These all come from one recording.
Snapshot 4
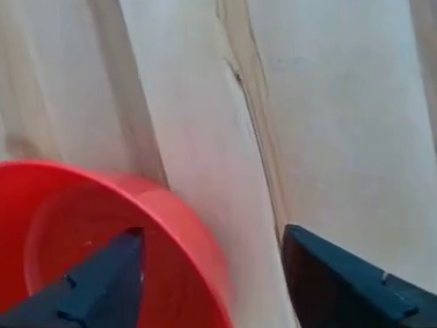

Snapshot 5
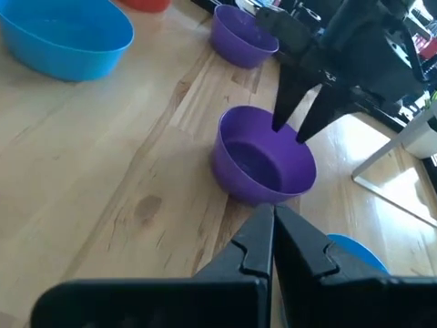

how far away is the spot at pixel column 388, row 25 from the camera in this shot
~22.8 cm.

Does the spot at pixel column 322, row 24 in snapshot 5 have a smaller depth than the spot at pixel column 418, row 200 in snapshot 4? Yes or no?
No.

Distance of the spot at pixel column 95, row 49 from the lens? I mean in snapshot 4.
~14.1 cm.

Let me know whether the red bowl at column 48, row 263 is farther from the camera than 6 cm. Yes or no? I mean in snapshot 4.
Yes.

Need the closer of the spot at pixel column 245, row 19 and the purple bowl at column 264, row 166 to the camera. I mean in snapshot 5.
The purple bowl at column 264, row 166.

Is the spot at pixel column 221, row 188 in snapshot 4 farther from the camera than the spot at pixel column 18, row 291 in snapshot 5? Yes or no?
No.

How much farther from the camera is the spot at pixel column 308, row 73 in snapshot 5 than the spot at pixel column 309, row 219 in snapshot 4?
12.9 cm.

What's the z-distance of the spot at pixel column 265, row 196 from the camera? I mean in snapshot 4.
~13.5 cm.

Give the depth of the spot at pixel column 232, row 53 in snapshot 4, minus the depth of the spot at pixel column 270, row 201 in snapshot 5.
-16.1 cm.

